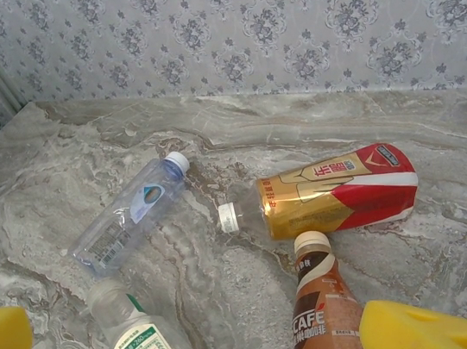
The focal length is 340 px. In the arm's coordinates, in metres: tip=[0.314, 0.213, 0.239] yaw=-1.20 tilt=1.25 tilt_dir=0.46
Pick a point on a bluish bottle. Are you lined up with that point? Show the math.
Bluish bottle: at (130, 217)
Going straight down, the gripper lands: below the image
Offset right in the image ≈ -0.117 m
Offset up in the image ≈ 0.207 m
Image right, in the arm's axes = (cos(yaw), sin(yaw)) = (cos(-1.20), sin(-1.20)) = (0.362, -0.932)
Image up, in the arm's axes = (-sin(yaw), cos(yaw)) = (0.932, 0.362)
Move = offset right * image right + offset up * image up = -0.117 * (0.362, -0.932) + 0.207 * (0.932, 0.362) = (0.151, 0.184) m
New position = tip + move = (0.314, 0.213) + (0.151, 0.184) = (0.465, 0.397) m
Distance to move = sqrt(0.151^2 + 0.184^2) = 0.238 m
Lined up (within 0.02 m)? 0.238 >= 0.02, so no
